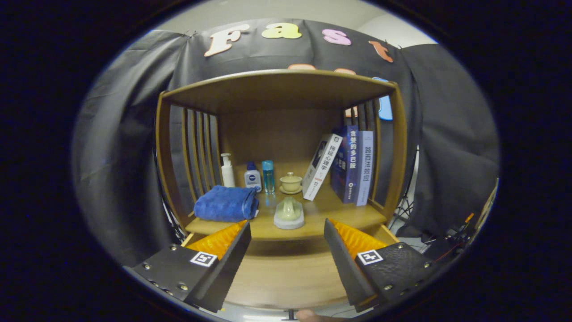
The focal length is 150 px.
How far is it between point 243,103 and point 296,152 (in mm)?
310

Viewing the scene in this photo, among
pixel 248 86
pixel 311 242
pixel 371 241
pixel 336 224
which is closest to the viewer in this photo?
pixel 371 241

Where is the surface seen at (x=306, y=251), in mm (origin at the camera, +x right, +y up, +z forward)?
(51, -285, 363)

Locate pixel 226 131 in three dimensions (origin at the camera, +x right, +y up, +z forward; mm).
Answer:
(-265, 174, 567)

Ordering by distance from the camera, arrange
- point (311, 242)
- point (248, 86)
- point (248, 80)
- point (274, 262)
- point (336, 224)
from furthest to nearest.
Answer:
point (311, 242) → point (274, 262) → point (248, 86) → point (248, 80) → point (336, 224)

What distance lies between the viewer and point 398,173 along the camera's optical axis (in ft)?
0.885

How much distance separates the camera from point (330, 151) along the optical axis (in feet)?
1.424

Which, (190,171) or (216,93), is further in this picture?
(190,171)

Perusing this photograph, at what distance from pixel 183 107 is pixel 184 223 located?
367mm

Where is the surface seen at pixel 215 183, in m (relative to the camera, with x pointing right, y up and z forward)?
(-0.282, -0.073, 0.508)

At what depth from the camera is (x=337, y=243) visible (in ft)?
0.326

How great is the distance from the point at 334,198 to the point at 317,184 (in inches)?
3.61

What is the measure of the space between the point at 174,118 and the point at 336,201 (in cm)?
85.3

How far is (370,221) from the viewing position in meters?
0.310

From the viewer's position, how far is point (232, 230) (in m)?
0.116

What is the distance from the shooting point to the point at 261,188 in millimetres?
562

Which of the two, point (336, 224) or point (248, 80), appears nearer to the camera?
point (336, 224)

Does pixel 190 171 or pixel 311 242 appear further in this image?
pixel 311 242

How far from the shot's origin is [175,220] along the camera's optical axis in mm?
637

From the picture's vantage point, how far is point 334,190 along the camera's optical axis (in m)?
0.534

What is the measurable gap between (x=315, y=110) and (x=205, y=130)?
1.471ft

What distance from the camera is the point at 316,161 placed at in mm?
510

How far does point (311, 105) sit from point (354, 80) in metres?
0.276
